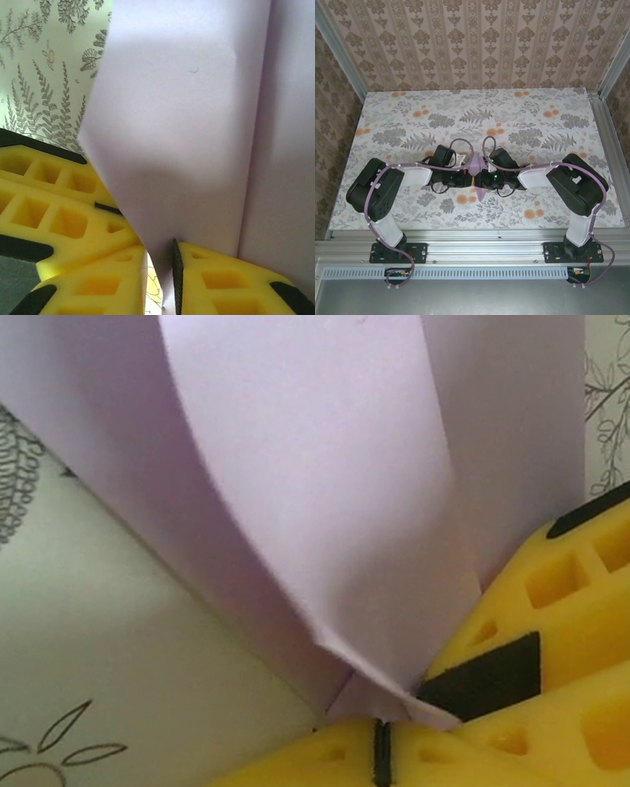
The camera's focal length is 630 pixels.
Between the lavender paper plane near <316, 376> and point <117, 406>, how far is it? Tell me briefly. roughly 0.026 meters
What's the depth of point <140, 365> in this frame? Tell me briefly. About 0.075 meters.
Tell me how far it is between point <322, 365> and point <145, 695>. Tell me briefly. Close to 0.049 meters.
